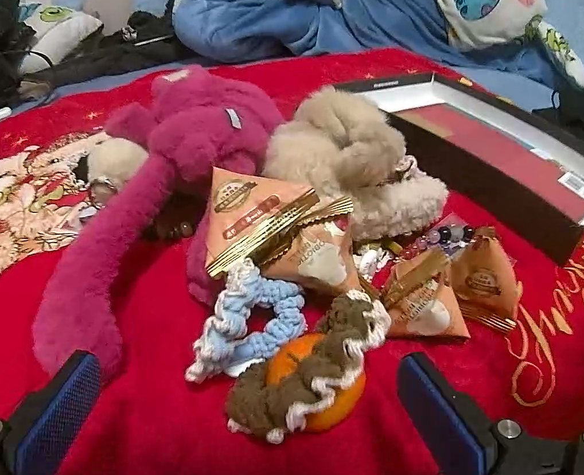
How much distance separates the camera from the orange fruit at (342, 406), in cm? 12.2cm.
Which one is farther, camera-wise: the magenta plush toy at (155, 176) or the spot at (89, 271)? That's the magenta plush toy at (155, 176).
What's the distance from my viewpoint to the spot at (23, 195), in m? Looks like 0.270m.
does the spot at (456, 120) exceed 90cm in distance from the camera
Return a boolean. False
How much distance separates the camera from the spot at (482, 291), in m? It's 0.167m away.
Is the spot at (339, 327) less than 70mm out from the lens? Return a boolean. False
